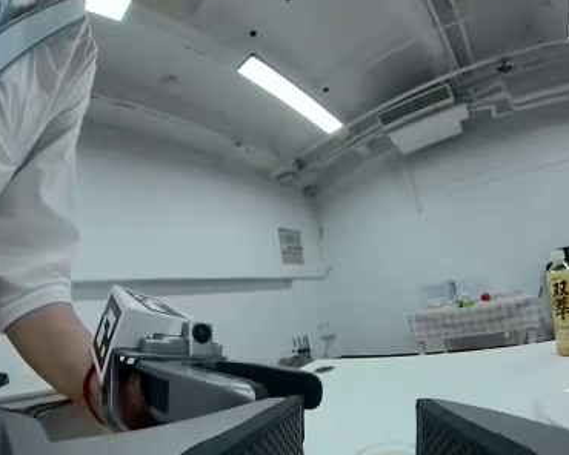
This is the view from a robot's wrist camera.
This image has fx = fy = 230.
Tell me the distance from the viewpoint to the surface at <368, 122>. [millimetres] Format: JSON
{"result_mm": 2930}
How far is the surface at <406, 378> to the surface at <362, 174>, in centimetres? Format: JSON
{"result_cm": 358.6}
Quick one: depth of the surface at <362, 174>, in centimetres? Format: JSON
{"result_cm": 361.0}
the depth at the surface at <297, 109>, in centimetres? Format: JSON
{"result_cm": 224.8}
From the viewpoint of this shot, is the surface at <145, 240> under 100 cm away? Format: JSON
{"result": false}
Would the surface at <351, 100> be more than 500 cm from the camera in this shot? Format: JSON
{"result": false}
